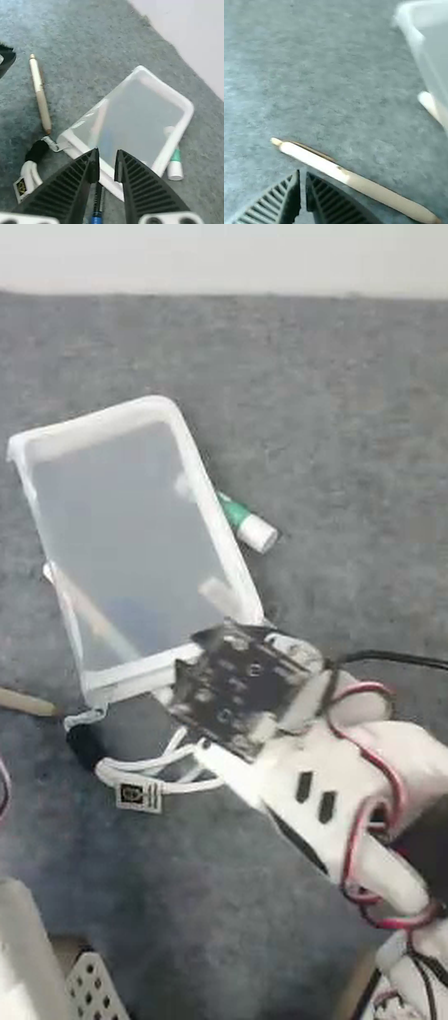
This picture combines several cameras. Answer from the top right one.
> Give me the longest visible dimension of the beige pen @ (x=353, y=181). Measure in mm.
about 136 mm
